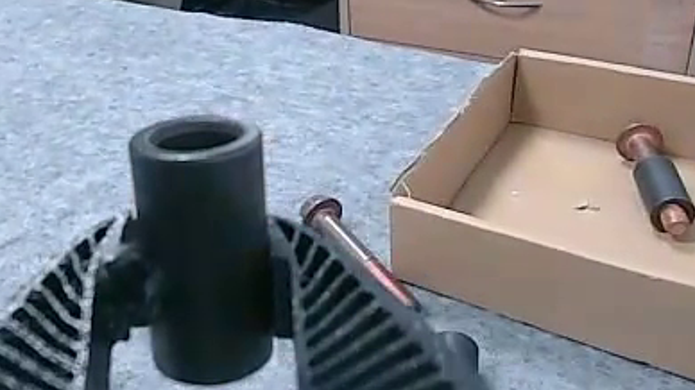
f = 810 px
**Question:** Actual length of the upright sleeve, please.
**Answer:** around 4.1 cm

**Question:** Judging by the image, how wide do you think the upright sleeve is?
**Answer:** around 1.9 cm

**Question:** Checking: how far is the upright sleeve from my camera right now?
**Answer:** around 11.5 cm

